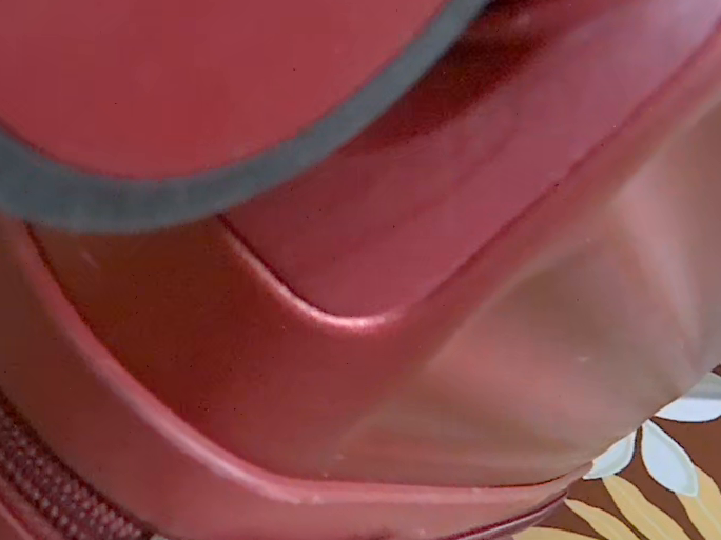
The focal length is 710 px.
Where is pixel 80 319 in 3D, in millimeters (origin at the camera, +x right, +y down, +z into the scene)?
(-31, 5, 75)

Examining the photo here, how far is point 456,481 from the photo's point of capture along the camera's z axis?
16.3 cm

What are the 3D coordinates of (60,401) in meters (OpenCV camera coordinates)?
(-0.035, 0.014, 0.078)

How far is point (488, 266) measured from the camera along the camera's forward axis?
83 millimetres

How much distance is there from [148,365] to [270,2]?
0.137ft

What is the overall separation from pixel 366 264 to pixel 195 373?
22 millimetres

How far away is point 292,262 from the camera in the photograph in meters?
0.07

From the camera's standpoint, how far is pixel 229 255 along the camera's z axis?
70 millimetres

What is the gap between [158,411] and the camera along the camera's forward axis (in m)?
0.08

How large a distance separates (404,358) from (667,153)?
0.03m

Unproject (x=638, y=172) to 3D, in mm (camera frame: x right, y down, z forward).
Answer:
(27, -9, 85)

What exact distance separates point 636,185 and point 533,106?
21 mm

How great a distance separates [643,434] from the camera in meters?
0.78

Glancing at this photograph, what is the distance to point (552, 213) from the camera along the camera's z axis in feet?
0.27

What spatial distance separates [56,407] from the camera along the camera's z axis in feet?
0.26

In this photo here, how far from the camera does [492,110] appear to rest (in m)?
0.07
